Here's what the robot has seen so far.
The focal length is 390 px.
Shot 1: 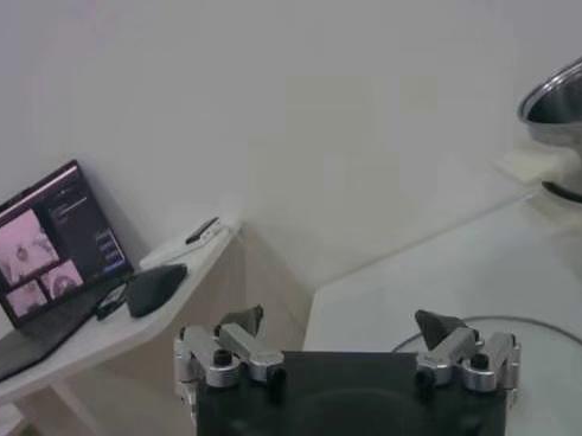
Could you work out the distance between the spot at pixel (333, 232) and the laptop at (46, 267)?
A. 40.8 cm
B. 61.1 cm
B
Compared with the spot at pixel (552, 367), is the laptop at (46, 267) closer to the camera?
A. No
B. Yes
A
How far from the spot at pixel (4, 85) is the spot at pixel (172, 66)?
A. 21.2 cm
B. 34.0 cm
B
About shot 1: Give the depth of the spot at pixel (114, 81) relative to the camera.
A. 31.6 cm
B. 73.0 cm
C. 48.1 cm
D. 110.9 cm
B
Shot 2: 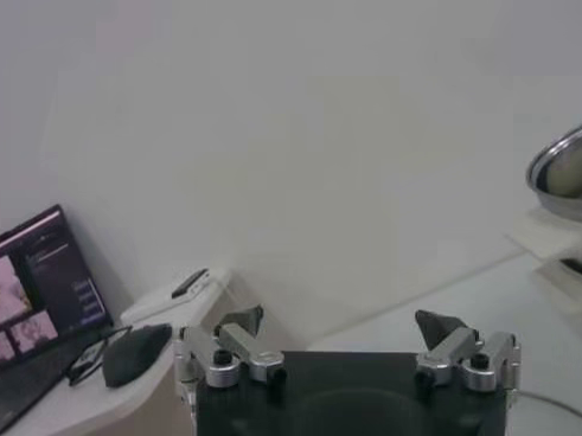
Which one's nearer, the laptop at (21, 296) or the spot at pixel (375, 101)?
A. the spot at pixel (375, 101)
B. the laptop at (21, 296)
A
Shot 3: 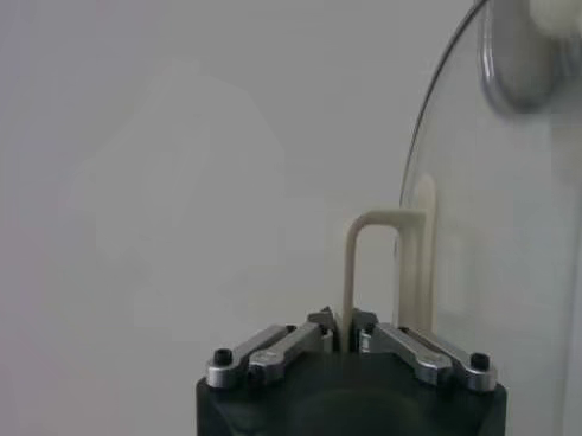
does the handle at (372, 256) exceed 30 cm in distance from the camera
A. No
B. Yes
B
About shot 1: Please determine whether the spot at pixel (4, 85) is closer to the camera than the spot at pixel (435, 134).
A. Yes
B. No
B
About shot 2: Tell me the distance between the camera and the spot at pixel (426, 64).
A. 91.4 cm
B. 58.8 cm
B
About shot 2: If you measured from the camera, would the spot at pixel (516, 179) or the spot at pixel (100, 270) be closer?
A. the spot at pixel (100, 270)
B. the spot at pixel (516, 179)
B
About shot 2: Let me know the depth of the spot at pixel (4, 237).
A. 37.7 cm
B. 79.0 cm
B
